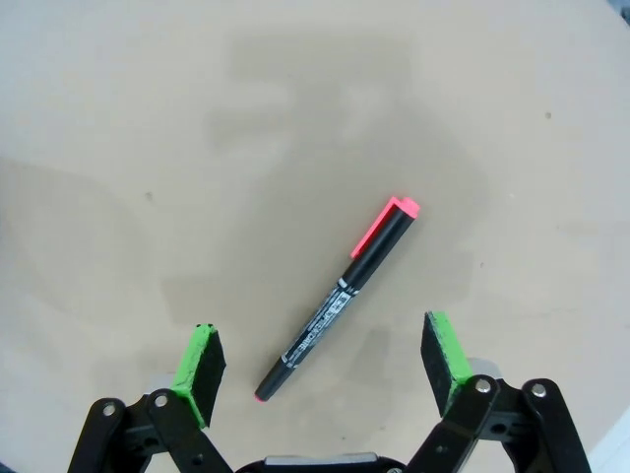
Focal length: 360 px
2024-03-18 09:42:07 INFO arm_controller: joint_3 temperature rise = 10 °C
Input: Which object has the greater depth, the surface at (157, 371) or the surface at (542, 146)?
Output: The surface at (157, 371).
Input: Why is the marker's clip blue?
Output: The marker's clip isn't blue; it is pinkish red.
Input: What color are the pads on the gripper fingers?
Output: Bright green and black
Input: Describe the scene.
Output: A single marker lies diagonally on a plain, pale surface with a few small specks. Two gripper fingers reach in from the bottom of the view on either side of it, and soft shadows fall across the surface.
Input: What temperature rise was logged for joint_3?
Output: The log gives a temperature rise of 10 °C for joint_3.
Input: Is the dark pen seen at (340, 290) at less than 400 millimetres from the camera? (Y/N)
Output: Y.
